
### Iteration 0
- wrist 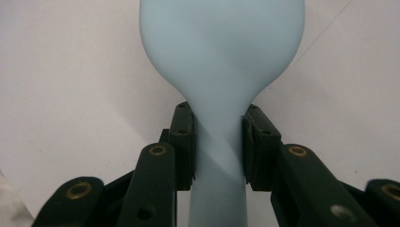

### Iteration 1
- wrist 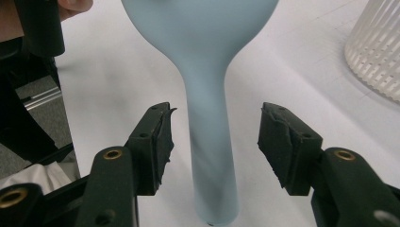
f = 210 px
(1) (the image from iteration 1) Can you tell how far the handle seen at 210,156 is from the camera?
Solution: roughly 9.7 centimetres
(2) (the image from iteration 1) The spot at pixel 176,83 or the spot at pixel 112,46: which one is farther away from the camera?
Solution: the spot at pixel 112,46
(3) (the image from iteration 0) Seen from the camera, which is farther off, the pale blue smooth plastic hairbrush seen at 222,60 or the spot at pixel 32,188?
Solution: the spot at pixel 32,188
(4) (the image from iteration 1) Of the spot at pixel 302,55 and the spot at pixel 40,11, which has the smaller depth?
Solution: the spot at pixel 40,11
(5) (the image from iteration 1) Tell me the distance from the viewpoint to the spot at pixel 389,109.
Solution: roughly 19.7 centimetres
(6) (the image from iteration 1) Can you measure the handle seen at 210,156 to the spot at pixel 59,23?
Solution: roughly 14.9 centimetres
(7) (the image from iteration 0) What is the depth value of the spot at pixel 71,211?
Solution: roughly 5.0 centimetres
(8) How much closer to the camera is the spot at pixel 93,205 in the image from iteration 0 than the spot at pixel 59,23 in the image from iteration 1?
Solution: 9.8 centimetres
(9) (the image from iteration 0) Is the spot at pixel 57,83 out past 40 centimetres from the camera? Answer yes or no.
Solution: no
